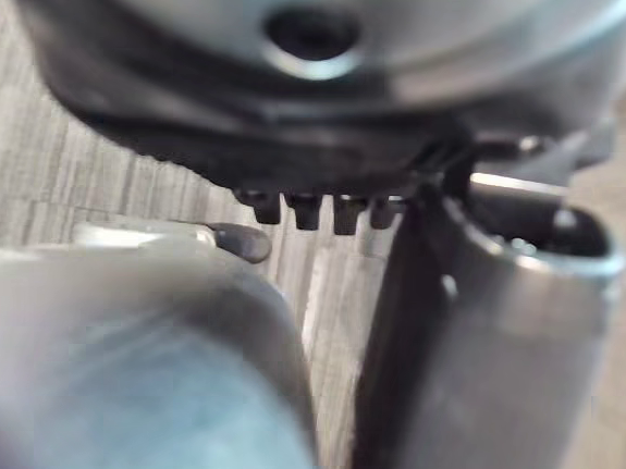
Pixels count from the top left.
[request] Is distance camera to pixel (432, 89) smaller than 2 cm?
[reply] No
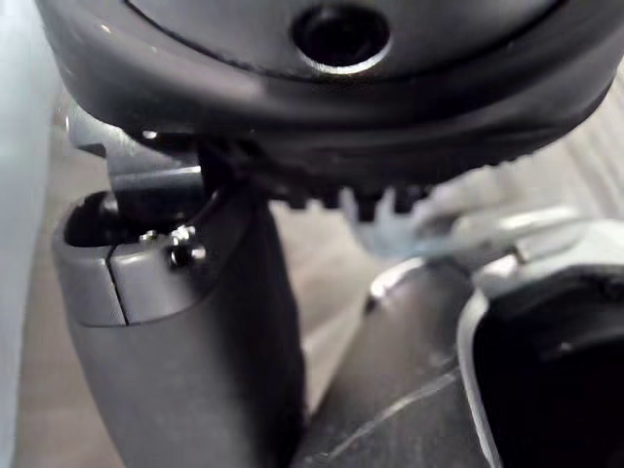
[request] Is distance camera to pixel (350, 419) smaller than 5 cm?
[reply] No
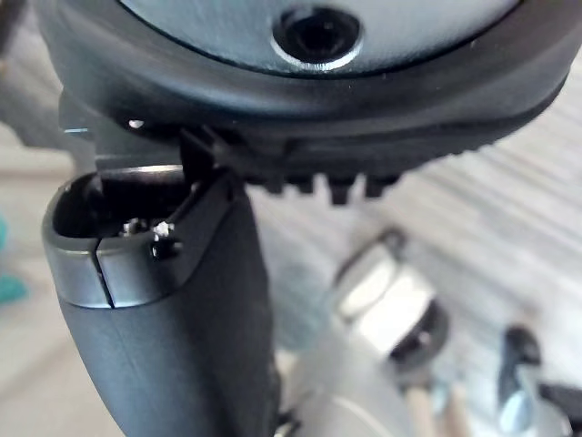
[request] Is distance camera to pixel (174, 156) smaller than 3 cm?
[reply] No
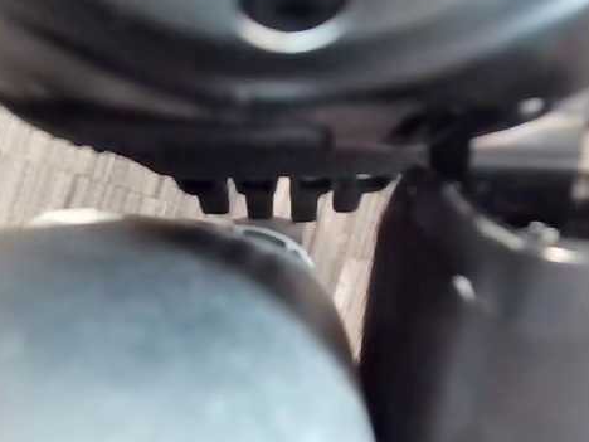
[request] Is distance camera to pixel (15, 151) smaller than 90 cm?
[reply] Yes
